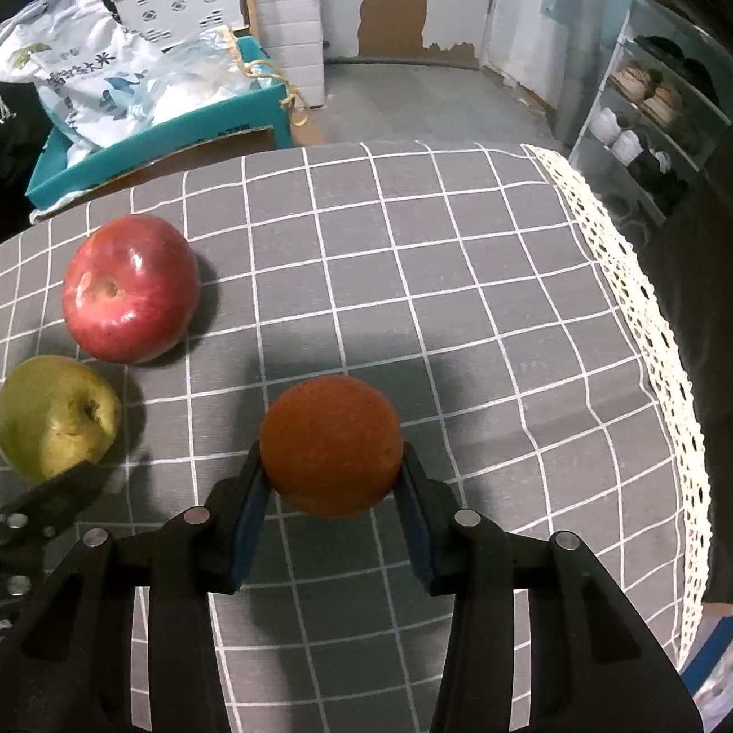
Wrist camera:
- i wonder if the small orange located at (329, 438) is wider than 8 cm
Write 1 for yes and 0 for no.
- 0
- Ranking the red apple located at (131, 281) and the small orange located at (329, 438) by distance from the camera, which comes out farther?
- The red apple lies farther out.
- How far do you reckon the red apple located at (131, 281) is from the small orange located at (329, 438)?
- Estimated: 10.7 cm.
